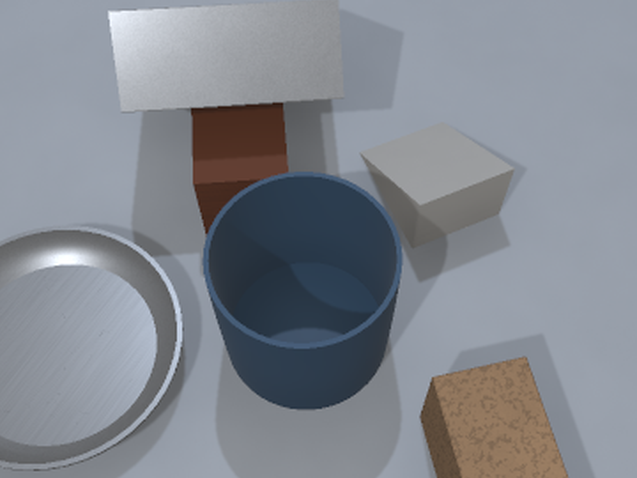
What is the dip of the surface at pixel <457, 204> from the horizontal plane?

90°

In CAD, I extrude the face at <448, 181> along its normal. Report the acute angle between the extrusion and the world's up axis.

33°

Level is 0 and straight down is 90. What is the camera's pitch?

61°

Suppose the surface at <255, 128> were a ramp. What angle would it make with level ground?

0°

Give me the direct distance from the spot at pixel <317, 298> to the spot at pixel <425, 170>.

9.1 cm

